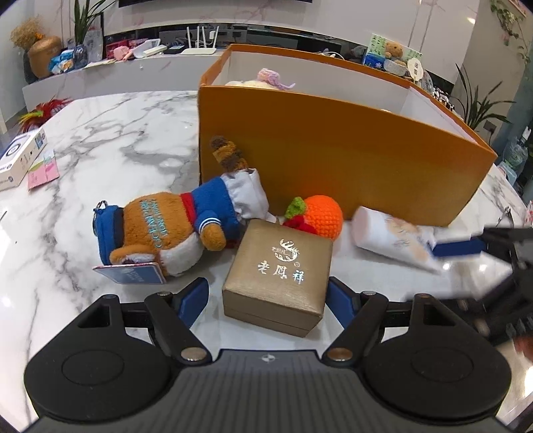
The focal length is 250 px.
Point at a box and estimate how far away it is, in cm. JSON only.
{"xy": [274, 286], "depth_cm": 13.7}
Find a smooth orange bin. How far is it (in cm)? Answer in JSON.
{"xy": [411, 161], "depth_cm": 18.4}
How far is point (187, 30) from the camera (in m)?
1.105
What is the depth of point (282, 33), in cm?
124.0
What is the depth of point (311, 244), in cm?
15.9
